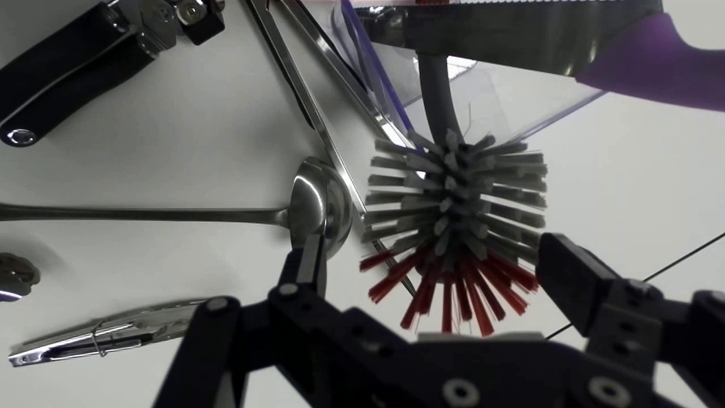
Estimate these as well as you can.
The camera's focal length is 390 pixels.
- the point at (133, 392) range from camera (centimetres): 40.6
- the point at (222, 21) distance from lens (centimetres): 27.2
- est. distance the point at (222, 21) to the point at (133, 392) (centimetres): 37.8
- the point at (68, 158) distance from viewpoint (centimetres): 31.6
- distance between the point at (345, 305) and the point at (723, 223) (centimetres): 40.5
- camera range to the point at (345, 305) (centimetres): 39.4
